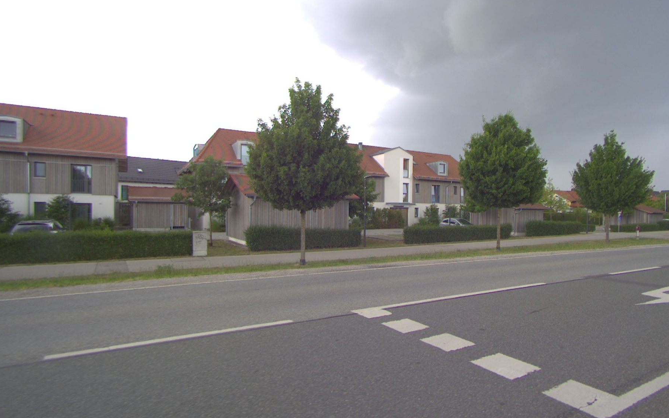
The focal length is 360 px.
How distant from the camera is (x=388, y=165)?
142 feet

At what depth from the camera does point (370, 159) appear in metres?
44.0

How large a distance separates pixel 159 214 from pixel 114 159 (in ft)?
21.9

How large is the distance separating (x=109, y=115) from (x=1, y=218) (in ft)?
40.8

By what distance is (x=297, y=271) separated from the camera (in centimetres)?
976

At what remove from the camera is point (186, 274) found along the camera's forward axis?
367 inches

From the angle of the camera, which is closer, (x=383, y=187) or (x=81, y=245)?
(x=81, y=245)

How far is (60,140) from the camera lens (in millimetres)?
28321

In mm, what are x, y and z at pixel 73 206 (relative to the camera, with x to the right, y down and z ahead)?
(-19025, -195, 26861)

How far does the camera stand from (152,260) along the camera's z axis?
14781 mm

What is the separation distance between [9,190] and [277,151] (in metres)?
25.5

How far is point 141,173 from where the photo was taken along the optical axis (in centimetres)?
5670

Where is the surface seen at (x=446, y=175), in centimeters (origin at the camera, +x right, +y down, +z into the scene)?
(1466, -417, 4736)

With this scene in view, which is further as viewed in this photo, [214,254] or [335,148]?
[214,254]

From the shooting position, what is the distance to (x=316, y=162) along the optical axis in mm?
12449

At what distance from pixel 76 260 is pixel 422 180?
38.5m

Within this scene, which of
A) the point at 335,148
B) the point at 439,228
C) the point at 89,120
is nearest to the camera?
the point at 335,148

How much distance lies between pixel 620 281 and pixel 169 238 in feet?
54.7

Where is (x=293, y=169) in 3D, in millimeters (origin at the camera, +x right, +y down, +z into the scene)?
(-1430, -1327, 12701)

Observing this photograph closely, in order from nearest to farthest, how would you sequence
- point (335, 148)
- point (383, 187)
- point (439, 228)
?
1. point (335, 148)
2. point (439, 228)
3. point (383, 187)

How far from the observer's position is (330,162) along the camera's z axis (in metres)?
12.5

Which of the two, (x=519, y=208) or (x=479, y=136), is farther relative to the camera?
(x=519, y=208)

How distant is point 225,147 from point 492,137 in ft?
82.4
